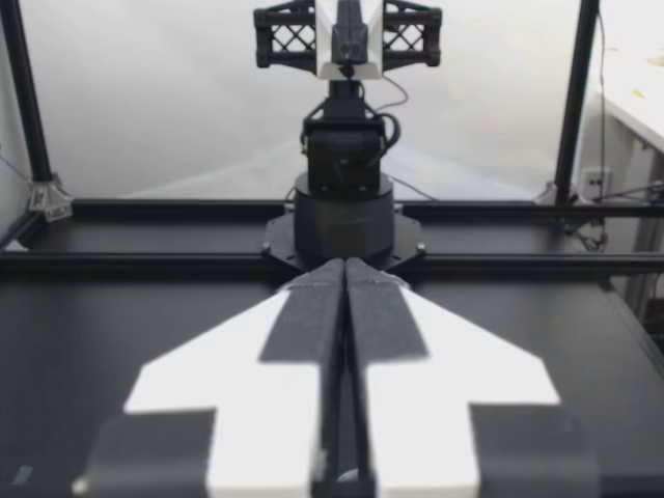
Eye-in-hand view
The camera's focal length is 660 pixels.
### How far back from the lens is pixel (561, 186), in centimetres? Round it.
around 94 centimetres

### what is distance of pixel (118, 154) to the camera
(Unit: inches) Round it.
around 40 inches

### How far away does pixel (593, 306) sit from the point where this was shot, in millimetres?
around 713 millimetres

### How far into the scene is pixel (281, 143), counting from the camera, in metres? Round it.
around 1.01 metres

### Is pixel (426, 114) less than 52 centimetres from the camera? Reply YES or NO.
NO

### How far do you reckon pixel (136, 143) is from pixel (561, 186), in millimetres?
around 636 millimetres

